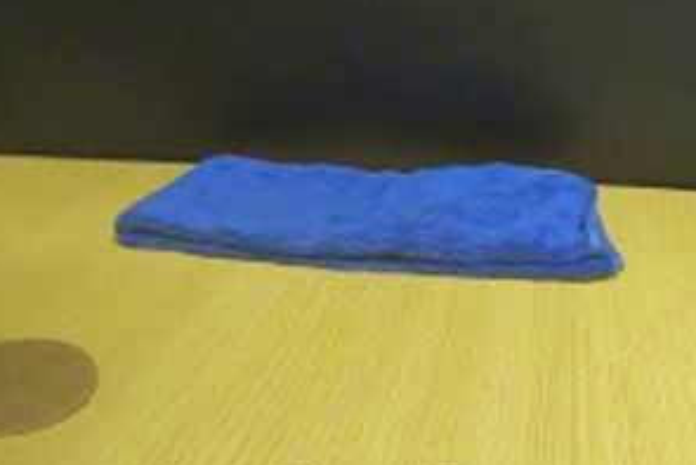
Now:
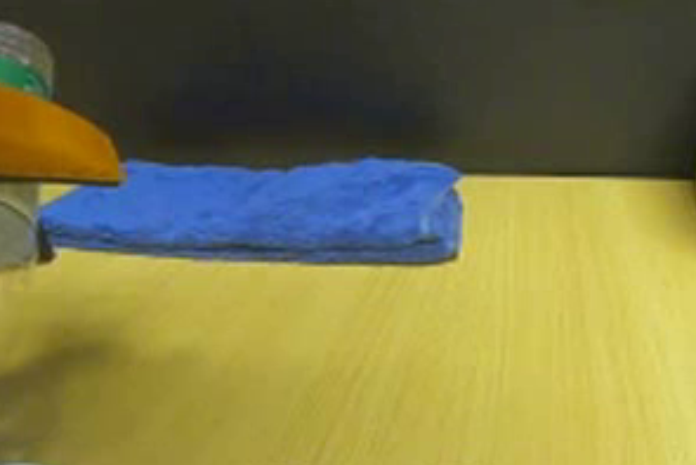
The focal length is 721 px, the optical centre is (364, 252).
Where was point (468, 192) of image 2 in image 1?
[605, 203]
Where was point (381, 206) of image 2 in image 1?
[535, 217]
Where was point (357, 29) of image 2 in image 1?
[508, 27]
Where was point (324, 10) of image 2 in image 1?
[476, 4]
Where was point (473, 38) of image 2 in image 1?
[624, 46]
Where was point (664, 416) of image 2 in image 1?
out of view
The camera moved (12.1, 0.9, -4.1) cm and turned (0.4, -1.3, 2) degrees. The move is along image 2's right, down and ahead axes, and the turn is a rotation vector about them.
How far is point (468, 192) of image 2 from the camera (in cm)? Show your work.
Match in image 1: (605, 203)
Lens distortion: too large to triangulate
Depth by eye ~ 60.3 cm
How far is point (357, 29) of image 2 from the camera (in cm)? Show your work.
Match in image 1: (508, 27)
Lens distortion: too large to triangulate
Depth by eye ~ 55.6 cm
